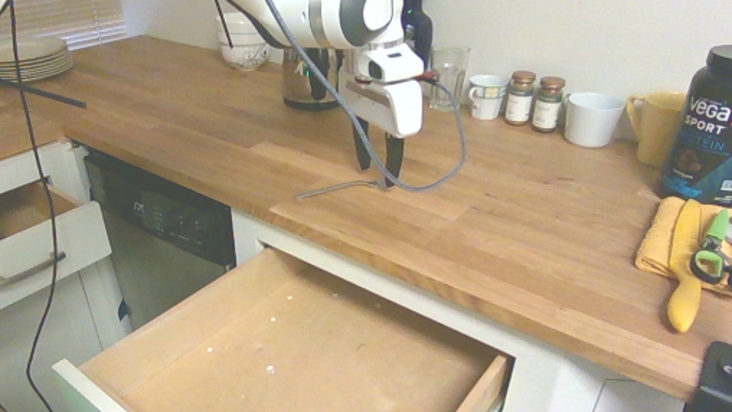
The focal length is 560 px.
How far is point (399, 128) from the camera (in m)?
0.78
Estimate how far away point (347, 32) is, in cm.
69.3
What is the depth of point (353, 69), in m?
0.81
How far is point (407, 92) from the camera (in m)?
0.77
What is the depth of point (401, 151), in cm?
85.0
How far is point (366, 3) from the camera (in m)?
0.68
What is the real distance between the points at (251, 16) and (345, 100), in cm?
24.4
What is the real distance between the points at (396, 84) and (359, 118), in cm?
14.6
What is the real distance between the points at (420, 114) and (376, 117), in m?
0.08
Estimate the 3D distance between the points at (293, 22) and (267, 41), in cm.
6.1
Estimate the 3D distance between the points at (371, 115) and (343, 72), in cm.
9.9
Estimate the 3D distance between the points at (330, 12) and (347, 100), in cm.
23.5
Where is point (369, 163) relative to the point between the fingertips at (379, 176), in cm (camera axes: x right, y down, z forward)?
-1.4, -2.5, 2.9
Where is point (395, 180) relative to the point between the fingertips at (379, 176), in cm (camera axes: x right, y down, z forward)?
2.0, 1.1, -4.3
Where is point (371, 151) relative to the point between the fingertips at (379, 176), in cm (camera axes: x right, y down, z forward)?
-1.2, -4.4, 2.1
